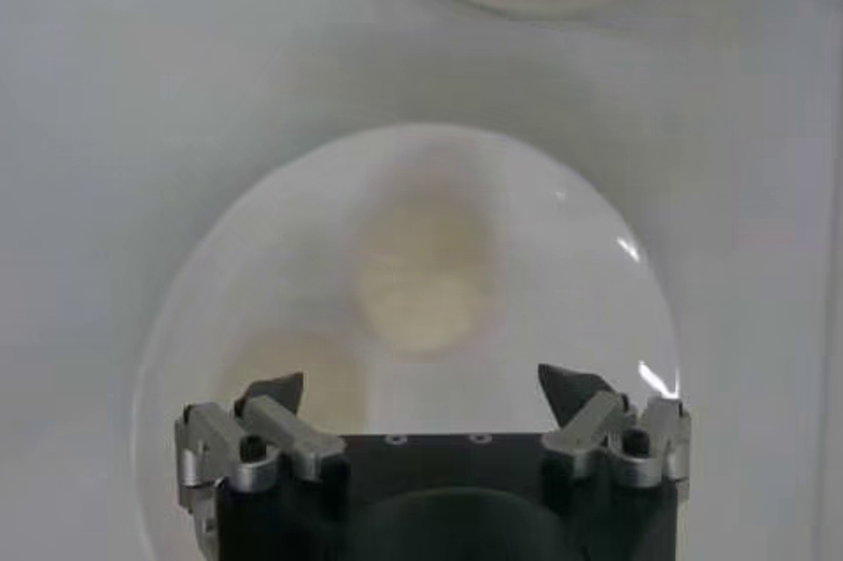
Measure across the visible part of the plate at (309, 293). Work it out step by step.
Physical size ≈ 28.7 cm
Edges: (137, 393), (626, 226)
Size in the image = √((626 − 137)² + (393 − 226)²) = 517 px
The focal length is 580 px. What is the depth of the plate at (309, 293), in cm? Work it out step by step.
Distance = focal length × physical size / size in the image = 580 × 28.7 / 517 = 32.2 cm
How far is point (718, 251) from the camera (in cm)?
40.5
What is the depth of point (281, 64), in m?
0.319
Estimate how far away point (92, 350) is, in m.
0.286
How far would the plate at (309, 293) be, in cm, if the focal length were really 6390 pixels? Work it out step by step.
Distance = focal length × physical size / size in the image = 6390 × 28.7 / 517 = 354.7 cm
